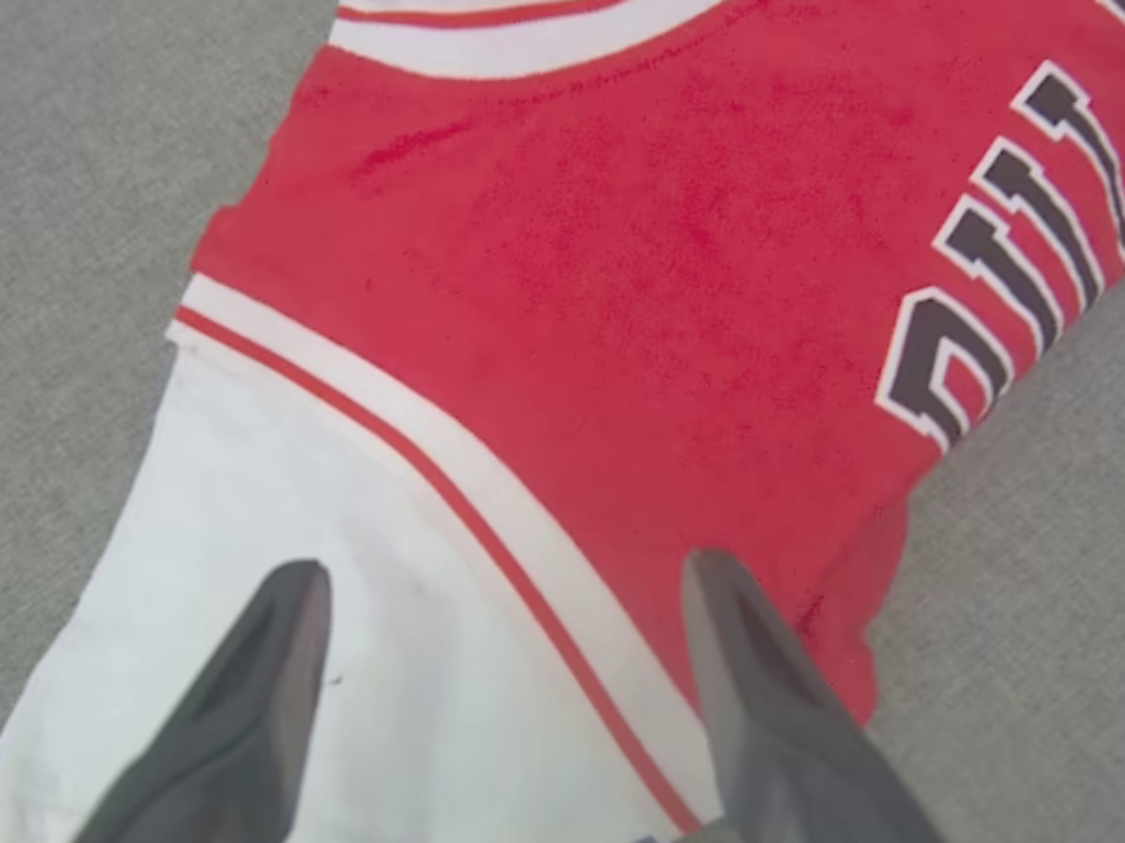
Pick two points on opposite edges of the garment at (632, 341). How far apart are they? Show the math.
Actual size ≈ 16.9 cm
Opposite edges: (292, 102), (902, 532)
Size in pixels = √((902 - 292)² + (532 - 102)²) = 746 px
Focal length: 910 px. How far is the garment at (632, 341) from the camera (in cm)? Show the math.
Depth = focal length × actual size / size in pixels = 910 × 16.9 / 746 = 20.6 cm
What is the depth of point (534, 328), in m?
0.190
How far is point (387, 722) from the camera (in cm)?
18.2
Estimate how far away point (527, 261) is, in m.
0.193
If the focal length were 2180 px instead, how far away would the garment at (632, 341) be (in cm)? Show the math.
Depth = focal length × actual size / size in pixels = 2180 × 16.9 / 746 = 49.4 cm
